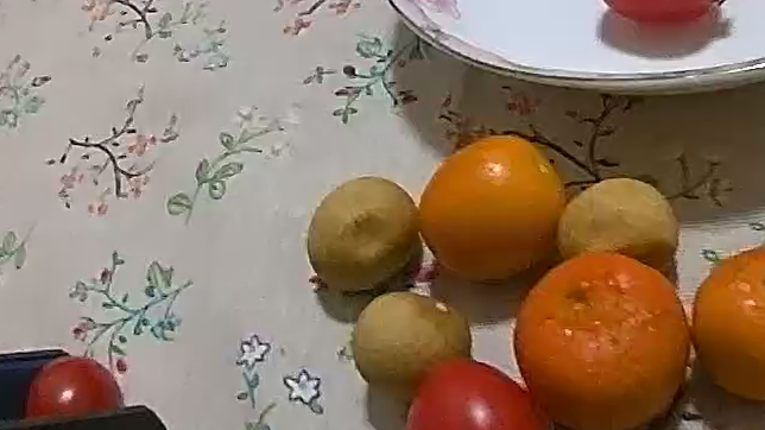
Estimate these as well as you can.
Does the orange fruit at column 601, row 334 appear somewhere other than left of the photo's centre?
yes
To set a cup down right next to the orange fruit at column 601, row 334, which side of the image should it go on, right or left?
right
